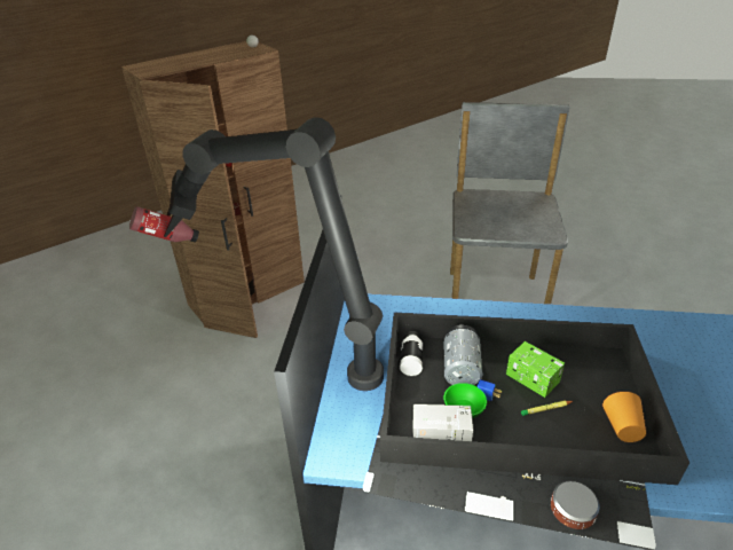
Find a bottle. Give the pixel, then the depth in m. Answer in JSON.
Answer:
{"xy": [160, 226], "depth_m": 1.282}

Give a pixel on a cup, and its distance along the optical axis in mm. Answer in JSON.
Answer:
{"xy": [625, 416], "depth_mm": 1179}

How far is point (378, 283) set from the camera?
270.9cm

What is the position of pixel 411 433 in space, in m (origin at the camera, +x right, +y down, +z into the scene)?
(0.100, 0.351, 1.238)

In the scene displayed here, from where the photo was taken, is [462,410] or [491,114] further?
[491,114]

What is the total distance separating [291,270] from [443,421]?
5.214ft

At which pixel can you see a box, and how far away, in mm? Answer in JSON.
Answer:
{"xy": [535, 369], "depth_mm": 1295}

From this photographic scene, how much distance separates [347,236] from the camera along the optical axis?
113.0cm

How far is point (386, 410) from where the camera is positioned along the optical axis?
3.936 ft

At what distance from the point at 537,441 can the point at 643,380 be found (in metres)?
0.303

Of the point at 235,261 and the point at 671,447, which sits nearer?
the point at 671,447

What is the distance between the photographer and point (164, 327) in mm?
2492

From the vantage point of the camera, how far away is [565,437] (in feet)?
4.006

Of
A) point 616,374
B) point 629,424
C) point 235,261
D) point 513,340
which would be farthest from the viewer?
point 235,261

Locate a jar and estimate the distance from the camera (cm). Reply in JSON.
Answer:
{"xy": [463, 355], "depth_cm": 130.3}

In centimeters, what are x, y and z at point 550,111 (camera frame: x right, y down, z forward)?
(73.1, -64.9, 222.8)

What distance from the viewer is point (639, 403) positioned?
1207 millimetres

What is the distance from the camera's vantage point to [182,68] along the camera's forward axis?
1931mm

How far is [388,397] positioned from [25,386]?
1729 mm

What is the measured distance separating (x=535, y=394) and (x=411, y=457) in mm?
354

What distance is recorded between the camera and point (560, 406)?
128.2 cm
